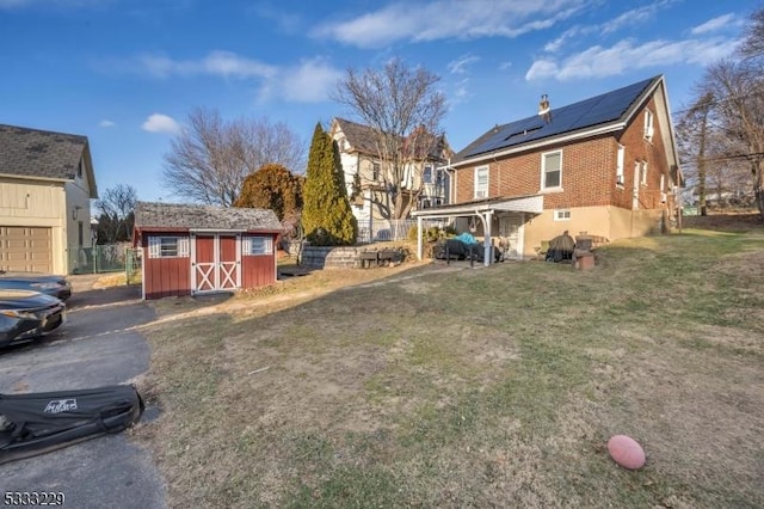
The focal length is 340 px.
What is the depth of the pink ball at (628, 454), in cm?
282.2
